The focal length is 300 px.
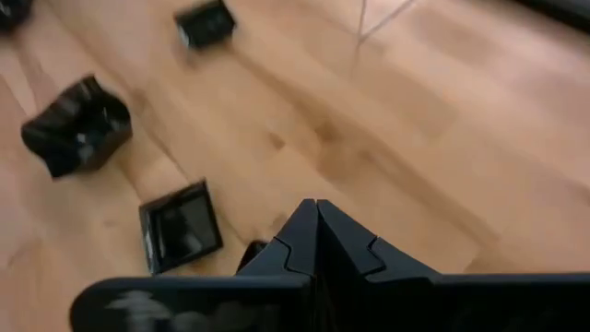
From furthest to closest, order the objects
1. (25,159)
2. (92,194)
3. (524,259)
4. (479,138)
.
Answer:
(25,159)
(92,194)
(479,138)
(524,259)

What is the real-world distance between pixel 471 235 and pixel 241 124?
0.723 ft

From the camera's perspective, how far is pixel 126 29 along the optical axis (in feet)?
1.216

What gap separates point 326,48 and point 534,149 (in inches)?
8.30

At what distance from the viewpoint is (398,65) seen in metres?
0.298

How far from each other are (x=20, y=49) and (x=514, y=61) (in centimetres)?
57.1

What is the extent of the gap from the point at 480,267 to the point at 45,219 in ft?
1.237

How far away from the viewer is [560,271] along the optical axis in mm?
212

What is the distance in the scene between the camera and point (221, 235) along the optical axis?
25.3cm

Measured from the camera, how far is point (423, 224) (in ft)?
0.778

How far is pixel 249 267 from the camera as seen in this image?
6.2 cm

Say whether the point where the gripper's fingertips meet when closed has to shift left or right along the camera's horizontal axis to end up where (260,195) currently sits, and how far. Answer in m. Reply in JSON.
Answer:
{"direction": "left", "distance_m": 0.039}

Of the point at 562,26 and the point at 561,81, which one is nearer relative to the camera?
the point at 561,81

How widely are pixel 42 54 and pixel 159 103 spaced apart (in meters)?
0.195

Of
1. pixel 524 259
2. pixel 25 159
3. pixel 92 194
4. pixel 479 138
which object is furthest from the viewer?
pixel 25 159

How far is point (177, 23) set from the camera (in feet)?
1.128

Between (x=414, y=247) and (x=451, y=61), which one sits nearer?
(x=414, y=247)

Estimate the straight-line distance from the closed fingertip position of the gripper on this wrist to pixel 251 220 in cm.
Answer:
15.7

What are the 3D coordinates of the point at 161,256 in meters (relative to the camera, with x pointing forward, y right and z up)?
(0.246, -0.108, -0.075)

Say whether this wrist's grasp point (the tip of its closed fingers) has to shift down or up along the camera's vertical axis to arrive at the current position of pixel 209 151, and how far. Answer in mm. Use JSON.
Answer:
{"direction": "up", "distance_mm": 31}

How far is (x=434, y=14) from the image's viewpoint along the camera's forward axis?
31.7cm

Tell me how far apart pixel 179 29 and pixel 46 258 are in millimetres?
268

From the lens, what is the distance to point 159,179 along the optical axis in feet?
0.926

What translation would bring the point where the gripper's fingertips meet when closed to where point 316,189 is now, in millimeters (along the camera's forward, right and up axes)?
(151, 9, -3)

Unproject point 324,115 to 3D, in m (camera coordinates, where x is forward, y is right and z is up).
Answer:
(0.287, 0.029, 0.047)

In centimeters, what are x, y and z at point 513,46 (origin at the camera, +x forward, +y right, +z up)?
(28.9, 21.4, 11.5)

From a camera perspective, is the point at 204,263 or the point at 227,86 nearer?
the point at 204,263
